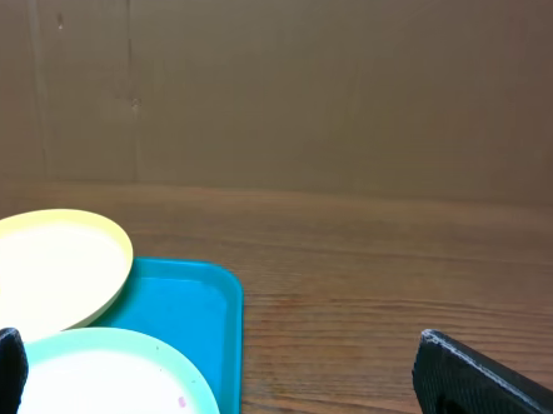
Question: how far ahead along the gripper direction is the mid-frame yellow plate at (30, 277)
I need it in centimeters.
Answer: In the pointing direction, the distance still to close between the jaws and the mid-frame yellow plate at (30, 277) is 25.9 centimeters.

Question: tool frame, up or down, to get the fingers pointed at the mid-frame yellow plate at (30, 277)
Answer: In the end effector's frame, the vertical direction toward the mid-frame yellow plate at (30, 277) is down.

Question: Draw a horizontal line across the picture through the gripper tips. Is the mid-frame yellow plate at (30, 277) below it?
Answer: No.

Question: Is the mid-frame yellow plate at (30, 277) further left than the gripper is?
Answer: yes

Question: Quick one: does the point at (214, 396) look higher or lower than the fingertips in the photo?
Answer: The point at (214, 396) is lower in the photo.

